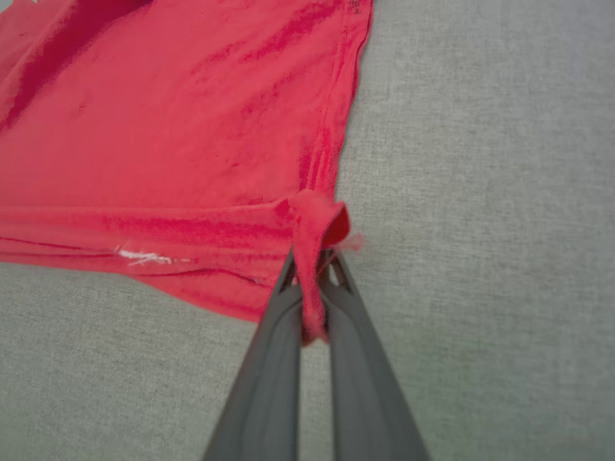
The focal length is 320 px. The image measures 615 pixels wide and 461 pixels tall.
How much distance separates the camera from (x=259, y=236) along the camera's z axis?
0.156 metres

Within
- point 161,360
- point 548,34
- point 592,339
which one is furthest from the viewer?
point 548,34

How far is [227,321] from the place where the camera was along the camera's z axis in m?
0.153

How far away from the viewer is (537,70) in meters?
0.168

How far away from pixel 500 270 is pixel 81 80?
303 millimetres

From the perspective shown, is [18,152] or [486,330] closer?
[486,330]

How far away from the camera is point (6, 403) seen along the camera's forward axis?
0.549ft

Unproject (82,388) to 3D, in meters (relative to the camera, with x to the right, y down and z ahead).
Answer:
(-0.117, 0.082, 0.160)

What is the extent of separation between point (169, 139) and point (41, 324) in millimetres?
129

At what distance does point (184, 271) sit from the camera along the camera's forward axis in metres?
0.163

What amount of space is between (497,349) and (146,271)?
0.172 meters

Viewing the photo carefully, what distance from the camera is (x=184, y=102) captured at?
0.200 meters

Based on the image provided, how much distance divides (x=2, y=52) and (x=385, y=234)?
0.360m

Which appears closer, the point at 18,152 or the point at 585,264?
the point at 585,264

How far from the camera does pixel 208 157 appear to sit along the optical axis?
0.181m

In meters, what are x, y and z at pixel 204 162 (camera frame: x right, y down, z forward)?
(-0.059, -0.039, 0.180)

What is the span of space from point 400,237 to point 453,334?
0.048 metres

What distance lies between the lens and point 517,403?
0.122 metres

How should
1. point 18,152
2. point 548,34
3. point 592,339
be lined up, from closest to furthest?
point 592,339, point 548,34, point 18,152

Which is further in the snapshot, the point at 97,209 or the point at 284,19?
the point at 284,19

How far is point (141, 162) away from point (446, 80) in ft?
0.610

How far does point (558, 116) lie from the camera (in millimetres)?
155

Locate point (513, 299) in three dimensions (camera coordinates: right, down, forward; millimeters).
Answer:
(88, 30, 132)
